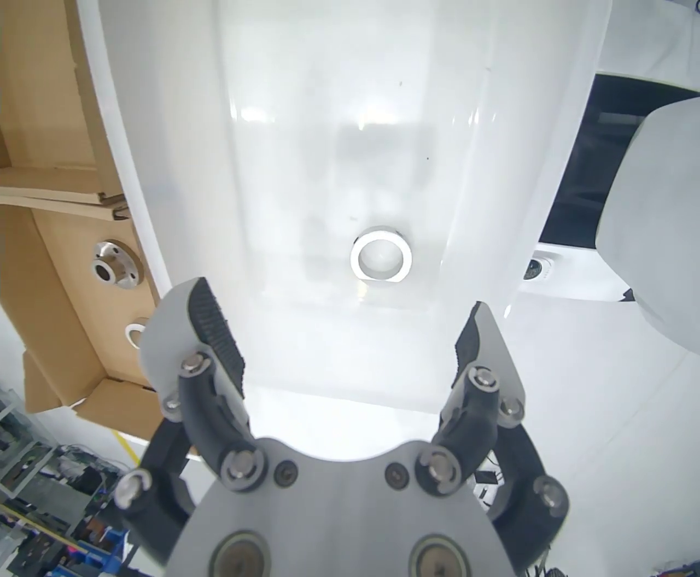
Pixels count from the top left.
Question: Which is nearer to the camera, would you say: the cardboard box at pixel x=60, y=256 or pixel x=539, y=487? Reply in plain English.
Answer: Pixel x=539, y=487 is closer.

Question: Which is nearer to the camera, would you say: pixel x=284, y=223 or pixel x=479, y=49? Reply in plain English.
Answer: Pixel x=479, y=49 is closer.

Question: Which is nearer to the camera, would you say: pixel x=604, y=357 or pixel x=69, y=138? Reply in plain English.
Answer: Pixel x=69, y=138 is closer.

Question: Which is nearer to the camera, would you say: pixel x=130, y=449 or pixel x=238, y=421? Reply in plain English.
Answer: Pixel x=238, y=421 is closer.

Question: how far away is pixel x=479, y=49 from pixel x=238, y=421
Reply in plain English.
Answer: The distance is about 8.9 in.

